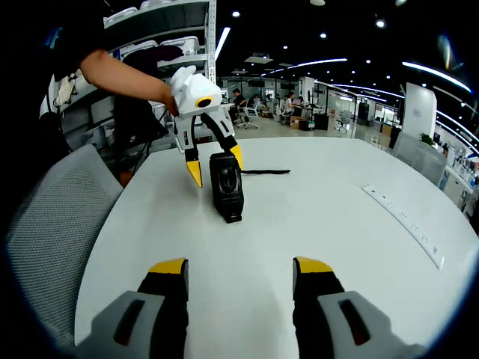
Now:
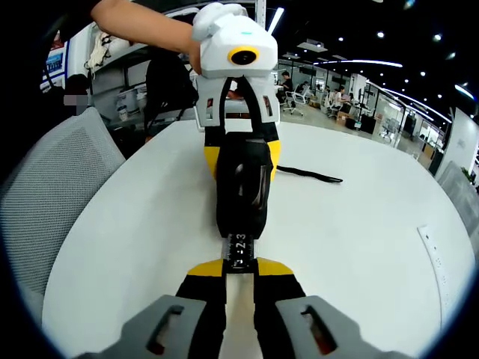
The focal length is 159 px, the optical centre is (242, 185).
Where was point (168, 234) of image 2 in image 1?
[184, 223]
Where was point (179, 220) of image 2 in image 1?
[188, 214]
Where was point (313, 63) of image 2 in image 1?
[261, 74]
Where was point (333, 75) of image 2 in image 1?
[281, 82]
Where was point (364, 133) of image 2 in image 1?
[319, 131]
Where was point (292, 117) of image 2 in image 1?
[247, 132]
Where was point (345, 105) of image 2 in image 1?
[296, 109]
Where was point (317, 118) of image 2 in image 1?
[271, 127]
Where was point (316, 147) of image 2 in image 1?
[269, 153]
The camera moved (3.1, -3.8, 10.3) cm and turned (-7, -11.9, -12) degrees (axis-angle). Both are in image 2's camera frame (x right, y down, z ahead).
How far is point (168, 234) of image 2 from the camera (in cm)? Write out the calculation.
Match in image 1: (184, 223)
Lens distortion: too large to triangulate
Depth ≈ 15.2 cm
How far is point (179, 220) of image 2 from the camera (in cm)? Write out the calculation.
Match in image 1: (188, 214)
Lens distortion: too large to triangulate
Depth ≈ 16.9 cm
